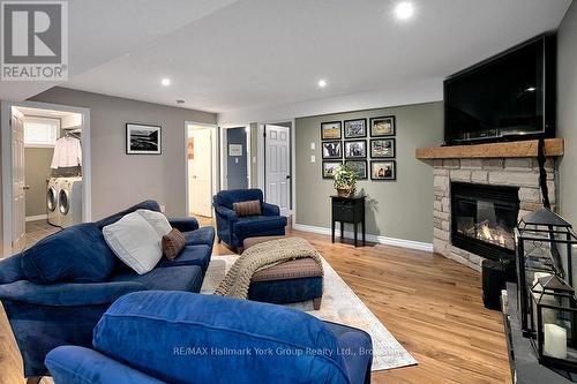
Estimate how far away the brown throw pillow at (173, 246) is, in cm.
265.4
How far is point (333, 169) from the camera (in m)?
5.529
